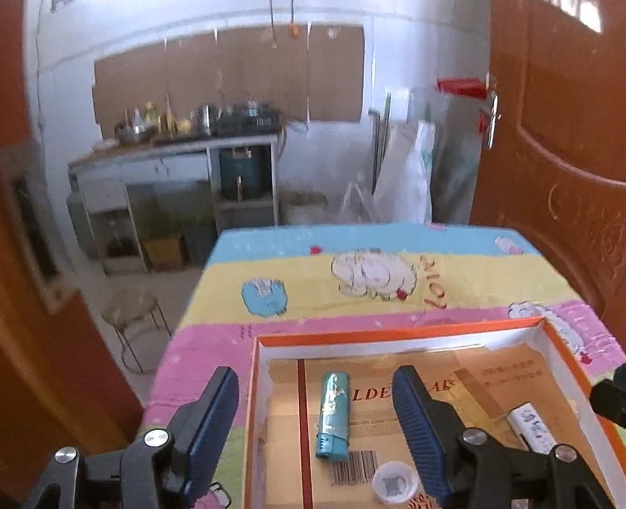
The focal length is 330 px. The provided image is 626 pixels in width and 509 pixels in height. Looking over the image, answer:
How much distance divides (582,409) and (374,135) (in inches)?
78.60

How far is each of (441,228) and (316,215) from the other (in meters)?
1.332

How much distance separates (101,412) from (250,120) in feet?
5.016

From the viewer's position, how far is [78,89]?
1662 millimetres

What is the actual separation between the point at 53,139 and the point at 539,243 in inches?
114.18

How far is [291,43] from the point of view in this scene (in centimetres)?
171.5

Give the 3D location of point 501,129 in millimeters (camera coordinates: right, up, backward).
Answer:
(578, 404, -847)

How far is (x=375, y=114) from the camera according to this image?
1935mm

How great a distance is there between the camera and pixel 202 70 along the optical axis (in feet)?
5.741

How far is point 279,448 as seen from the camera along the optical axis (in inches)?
8.12

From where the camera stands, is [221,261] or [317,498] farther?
[221,261]

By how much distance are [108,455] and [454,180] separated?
1.734 meters

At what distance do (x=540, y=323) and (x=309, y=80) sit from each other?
1.952 meters

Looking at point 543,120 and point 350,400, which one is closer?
point 350,400

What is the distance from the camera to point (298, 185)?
2103mm

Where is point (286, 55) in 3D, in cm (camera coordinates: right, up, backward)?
(-16.6, 122.7, -175.3)

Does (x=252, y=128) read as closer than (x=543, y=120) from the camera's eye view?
No

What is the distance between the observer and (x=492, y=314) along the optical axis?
0.342 meters

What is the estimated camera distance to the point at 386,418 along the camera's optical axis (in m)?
0.228

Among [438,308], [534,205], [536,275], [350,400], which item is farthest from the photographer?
[534,205]

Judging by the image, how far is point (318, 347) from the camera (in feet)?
0.918

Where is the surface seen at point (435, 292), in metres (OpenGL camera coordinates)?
(0.150, -0.044, -0.378)

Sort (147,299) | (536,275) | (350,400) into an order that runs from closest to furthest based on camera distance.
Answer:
(350,400) → (536,275) → (147,299)
